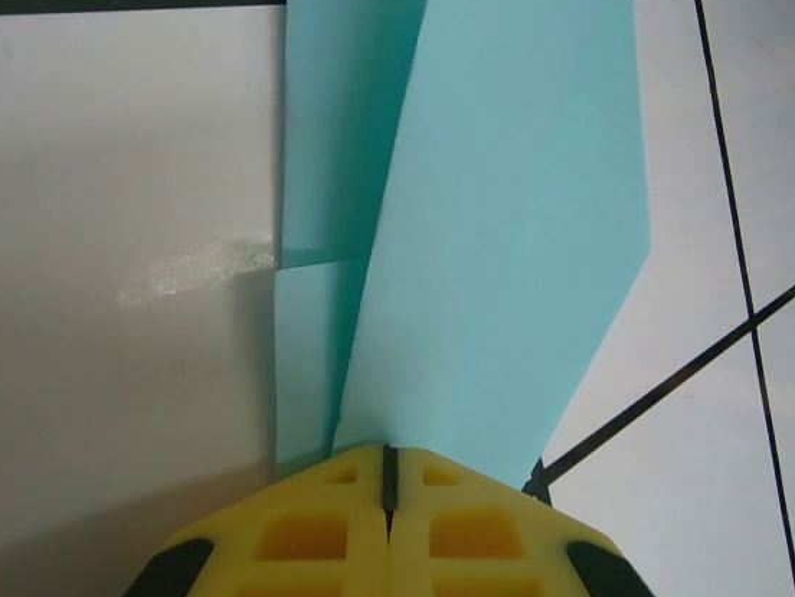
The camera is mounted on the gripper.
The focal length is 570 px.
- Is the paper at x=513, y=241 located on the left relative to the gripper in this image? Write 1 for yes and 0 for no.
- 0
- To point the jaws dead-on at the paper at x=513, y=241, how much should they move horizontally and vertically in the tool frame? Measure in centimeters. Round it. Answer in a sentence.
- The in-plane displacement from the gripper axis to the paper at x=513, y=241 amounts to 2cm right and 3cm up.
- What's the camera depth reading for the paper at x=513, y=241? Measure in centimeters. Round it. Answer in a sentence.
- The camera is separated from the paper at x=513, y=241 by 11cm.
